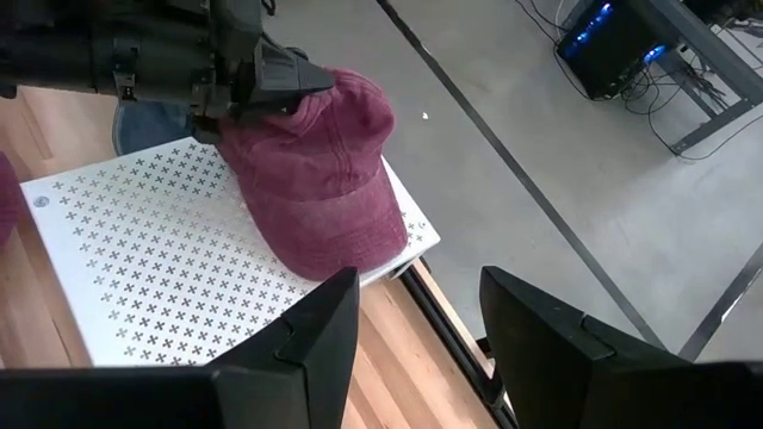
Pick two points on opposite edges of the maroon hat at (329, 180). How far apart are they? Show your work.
Real size ~ 15.0 cm
Endpoints: (296, 112), (373, 268)
Apparent size = sqrt((373 - 296)**2 + (268 - 112)**2) = 174 px
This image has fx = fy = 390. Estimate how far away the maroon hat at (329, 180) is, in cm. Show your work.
Distance from the camera = focal length * real size / apparent size = 390 * 15.0 / 174 = 33.6 cm
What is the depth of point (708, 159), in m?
2.557
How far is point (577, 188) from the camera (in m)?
2.019
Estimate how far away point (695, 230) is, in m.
2.165
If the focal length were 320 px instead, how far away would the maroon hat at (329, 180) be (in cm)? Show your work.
Distance from the camera = focal length * real size / apparent size = 320 * 15.0 / 174 = 27.6 cm
